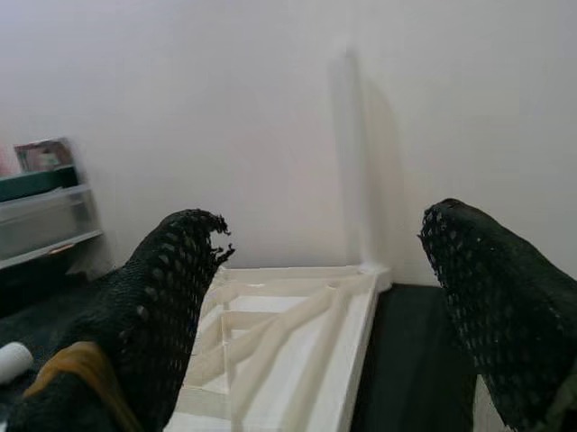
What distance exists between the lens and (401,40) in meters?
0.542

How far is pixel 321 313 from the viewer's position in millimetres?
554

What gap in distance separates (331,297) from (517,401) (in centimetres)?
51.7

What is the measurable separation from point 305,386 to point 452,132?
0.410 metres

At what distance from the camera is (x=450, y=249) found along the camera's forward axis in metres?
0.086

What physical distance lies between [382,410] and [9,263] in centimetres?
90.6

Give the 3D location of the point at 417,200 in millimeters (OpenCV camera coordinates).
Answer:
(210, -17, 591)

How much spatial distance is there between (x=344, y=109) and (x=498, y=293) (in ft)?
1.828

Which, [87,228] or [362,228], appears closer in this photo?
[362,228]

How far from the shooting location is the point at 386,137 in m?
0.590

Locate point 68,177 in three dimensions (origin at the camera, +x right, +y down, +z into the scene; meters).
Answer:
(-0.625, -0.093, 1.024)

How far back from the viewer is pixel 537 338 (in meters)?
0.061

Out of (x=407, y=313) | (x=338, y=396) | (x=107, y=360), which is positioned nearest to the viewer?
(x=107, y=360)

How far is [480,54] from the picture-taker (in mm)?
500

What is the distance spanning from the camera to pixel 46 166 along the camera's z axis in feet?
3.549

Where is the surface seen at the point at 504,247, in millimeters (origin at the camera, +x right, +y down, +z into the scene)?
(43, 7, 72)

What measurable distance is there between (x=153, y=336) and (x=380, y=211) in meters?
0.573

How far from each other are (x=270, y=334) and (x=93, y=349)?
474 millimetres

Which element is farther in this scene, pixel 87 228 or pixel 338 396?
pixel 87 228

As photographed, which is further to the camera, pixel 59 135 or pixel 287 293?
pixel 59 135

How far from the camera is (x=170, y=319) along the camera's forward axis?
0.071m

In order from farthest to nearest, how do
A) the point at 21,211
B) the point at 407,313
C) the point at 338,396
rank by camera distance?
the point at 21,211, the point at 407,313, the point at 338,396

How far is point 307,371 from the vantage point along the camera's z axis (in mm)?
424
